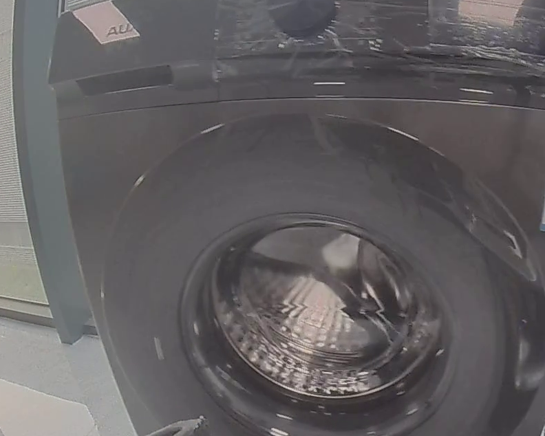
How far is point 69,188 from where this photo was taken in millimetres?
407

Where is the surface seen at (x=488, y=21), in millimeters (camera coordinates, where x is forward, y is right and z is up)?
(240, 168, 169)

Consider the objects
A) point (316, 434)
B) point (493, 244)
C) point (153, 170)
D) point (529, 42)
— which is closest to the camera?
point (529, 42)

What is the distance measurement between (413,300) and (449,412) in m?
0.152

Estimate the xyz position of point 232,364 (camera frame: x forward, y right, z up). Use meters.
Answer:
(0.456, -0.057, -0.189)

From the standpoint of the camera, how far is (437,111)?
273 mm

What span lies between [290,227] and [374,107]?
0.461ft

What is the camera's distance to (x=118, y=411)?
0.894m

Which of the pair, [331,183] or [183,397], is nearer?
[331,183]

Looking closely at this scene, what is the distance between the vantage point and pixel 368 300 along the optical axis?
1.205ft

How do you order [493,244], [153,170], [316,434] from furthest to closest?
[316,434] > [153,170] > [493,244]

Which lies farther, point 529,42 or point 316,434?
point 316,434

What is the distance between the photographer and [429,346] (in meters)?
0.348

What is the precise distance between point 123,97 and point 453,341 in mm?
420

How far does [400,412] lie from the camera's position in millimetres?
372

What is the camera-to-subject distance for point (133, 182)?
377 millimetres

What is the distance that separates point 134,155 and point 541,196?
395mm

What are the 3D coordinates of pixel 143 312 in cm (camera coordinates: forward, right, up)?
(38.2, -14.2, -9.9)

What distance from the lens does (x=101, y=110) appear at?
14.47 inches

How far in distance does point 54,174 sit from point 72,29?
0.982 meters

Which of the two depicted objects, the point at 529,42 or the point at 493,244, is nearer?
the point at 529,42

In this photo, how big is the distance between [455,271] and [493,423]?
21.3 centimetres

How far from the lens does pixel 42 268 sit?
1.179m
